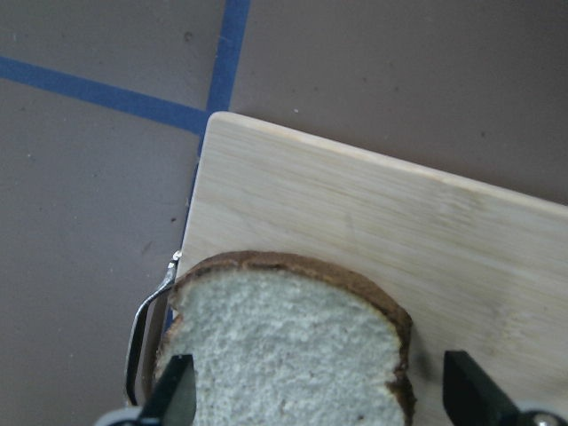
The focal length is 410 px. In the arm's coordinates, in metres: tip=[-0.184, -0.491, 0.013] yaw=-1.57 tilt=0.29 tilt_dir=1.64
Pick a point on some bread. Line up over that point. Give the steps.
Bread: at (293, 355)
Going straight down, the gripper lands at: (316, 362)
Gap right in the picture ≈ -0.006 m
Gap up in the picture ≈ 0.007 m
Picture right, in the arm's axes = (cos(yaw), sin(yaw)) = (cos(-1.57), sin(-1.57)) = (0.001, -1.000)
Picture up, in the arm's axes = (-sin(yaw), cos(yaw)) = (1.000, 0.001)
Move = gap right × picture right + gap up × picture up = -0.006 × (0.001, -1.000) + 0.007 × (1.000, 0.001) = (0.007, 0.006) m
Goal = tip + move = (-0.184, -0.491) + (0.007, 0.006) = (-0.177, -0.485) m
Distance to move = √(0.007² + 0.006²) = 0.009 m
Already lined up (within 0.02 m)? 0.009 < 0.02, so yes
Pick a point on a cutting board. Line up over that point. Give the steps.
Cutting board: at (355, 204)
Going straight down, the gripper lands at: (316, 362)
Gap right in the picture ≈ 0.016 m
Gap up in the picture ≈ 0.062 m
Picture right, in the arm's axes = (cos(yaw), sin(yaw)) = (cos(-1.57), sin(-1.57)) = (0.001, -1.000)
Picture up, in the arm's axes = (-sin(yaw), cos(yaw)) = (1.000, 0.001)
Move = gap right × picture right + gap up × picture up = 0.016 × (0.001, -1.000) + 0.062 × (1.000, 0.001) = (0.062, -0.016) m
Goal = tip + move = (-0.184, -0.491) + (0.062, -0.016) = (-0.122, -0.507) m
Distance to move = √(0.062² + (-0.016)²) = 0.064 m
Already lined up (within 0.02 m)? 0.064 ≥ 0.02, so no
